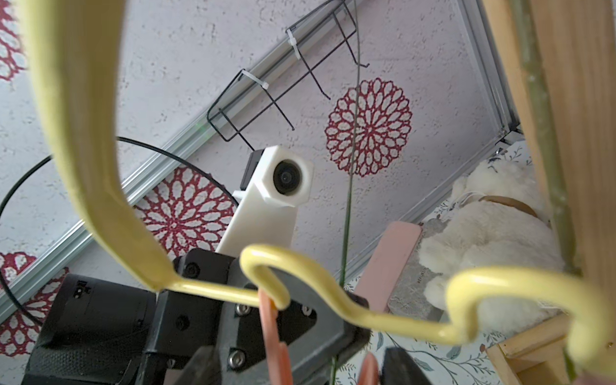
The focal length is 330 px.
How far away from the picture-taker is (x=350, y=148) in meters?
0.591

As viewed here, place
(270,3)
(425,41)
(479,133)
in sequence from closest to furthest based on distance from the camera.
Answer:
(270,3)
(425,41)
(479,133)

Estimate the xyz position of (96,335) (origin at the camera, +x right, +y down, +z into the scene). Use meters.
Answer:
(-0.125, 0.078, 0.191)

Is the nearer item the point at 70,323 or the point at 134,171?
the point at 70,323

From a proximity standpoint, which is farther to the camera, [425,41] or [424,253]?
[425,41]

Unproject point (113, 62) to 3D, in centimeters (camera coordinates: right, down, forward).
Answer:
(-3.4, -2.1, 5.5)

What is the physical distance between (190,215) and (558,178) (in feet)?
1.639

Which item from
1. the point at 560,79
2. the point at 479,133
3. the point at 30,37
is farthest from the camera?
the point at 479,133

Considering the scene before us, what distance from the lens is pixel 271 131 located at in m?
0.528

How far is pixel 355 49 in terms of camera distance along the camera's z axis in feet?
1.677

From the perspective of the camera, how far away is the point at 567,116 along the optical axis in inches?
7.43

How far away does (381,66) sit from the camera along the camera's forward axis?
1.776ft

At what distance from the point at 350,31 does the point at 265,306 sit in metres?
0.455

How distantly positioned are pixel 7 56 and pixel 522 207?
671 millimetres

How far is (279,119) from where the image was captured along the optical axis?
1.716 feet

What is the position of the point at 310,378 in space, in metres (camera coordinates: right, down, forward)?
(0.001, 0.071, 0.135)

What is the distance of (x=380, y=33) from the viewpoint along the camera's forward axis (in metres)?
0.516

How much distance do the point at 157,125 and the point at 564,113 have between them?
0.469 meters

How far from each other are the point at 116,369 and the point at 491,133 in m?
0.722

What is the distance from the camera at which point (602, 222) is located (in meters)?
0.240

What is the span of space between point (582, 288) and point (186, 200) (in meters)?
0.540

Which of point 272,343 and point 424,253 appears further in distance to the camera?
point 424,253

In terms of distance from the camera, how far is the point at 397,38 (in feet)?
1.733
